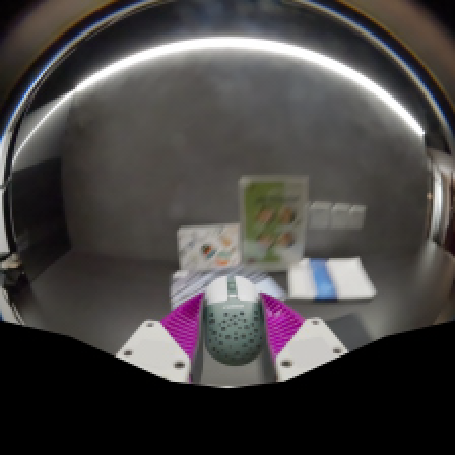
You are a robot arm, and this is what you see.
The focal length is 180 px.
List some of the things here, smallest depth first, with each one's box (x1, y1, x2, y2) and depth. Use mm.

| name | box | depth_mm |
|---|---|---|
| white blue folded towel | [288, 258, 376, 301] | 494 |
| green picture box | [240, 175, 309, 272] | 541 |
| white wall socket | [347, 205, 366, 230] | 609 |
| white wall socket | [331, 203, 351, 230] | 618 |
| white wall socket | [309, 201, 333, 230] | 620 |

